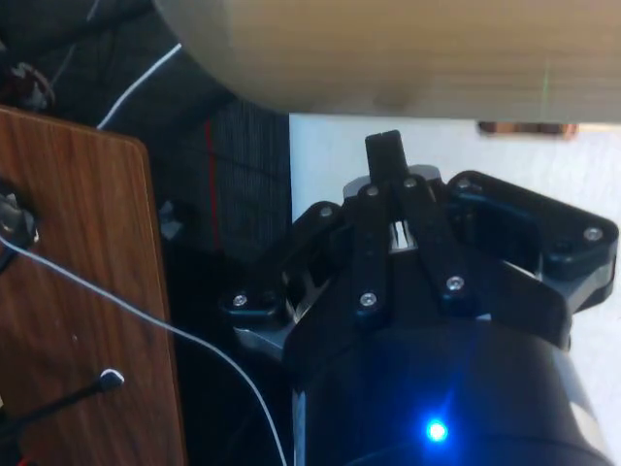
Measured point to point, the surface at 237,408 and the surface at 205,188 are 0.61 m apart.
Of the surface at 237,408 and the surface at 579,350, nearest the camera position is the surface at 579,350.
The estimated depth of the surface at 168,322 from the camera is 0.78 m.
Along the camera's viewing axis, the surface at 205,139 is 1.53 m out.
